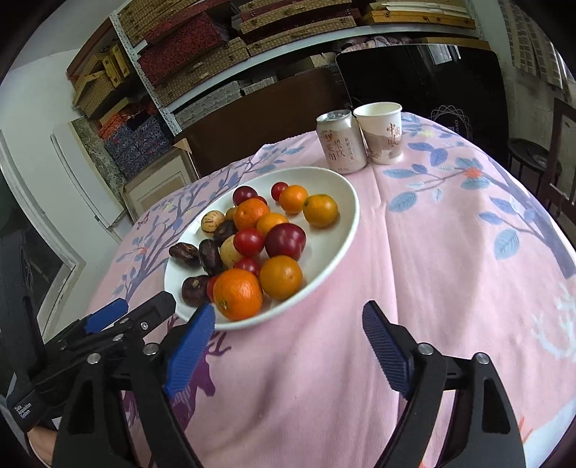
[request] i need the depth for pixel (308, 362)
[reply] I'd estimate 6.2 inches.
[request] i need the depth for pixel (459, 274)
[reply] I'd estimate 5.7 inches.
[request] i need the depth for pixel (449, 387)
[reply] I'd estimate 2.1 inches.
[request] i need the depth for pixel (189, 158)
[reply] I'd estimate 40.9 inches.
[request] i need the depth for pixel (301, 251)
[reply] I'd estimate 8.5 inches.
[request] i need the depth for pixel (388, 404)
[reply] I'd estimate 4.3 inches.
